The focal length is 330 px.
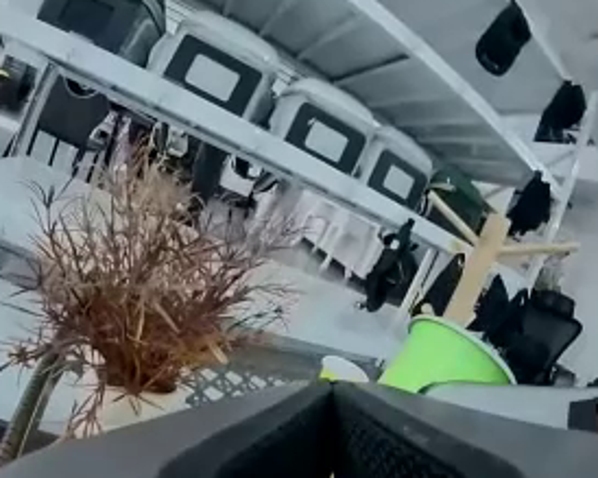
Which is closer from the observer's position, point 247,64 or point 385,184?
point 247,64

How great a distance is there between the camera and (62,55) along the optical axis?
0.504m

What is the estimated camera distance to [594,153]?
2.884m

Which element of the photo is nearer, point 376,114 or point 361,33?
point 361,33

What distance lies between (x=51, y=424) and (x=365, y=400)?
325mm

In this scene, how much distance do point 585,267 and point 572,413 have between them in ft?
16.343

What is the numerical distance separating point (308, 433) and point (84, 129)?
6.699 ft

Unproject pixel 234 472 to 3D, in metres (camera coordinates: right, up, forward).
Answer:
(-0.015, -0.052, 0.065)

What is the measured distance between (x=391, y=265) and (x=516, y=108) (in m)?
1.268

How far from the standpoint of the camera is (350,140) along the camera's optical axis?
91.9 centimetres

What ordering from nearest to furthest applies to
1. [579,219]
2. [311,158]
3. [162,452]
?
[162,452], [311,158], [579,219]

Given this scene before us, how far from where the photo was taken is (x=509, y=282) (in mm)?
1137

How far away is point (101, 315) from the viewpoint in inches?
7.70

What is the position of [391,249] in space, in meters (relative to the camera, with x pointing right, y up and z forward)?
(0.238, -0.029, 0.824)

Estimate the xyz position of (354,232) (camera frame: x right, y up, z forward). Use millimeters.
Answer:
(685, 79, 4004)

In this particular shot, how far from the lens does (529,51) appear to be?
968 mm

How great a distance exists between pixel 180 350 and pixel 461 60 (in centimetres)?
162.6

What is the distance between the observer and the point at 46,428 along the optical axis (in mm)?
245

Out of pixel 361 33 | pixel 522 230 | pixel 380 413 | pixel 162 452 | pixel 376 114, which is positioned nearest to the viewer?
pixel 162 452

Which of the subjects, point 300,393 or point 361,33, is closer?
point 300,393

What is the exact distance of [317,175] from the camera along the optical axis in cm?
75.0

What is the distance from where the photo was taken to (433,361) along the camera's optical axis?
6.17 inches

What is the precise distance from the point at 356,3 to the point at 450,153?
997 millimetres
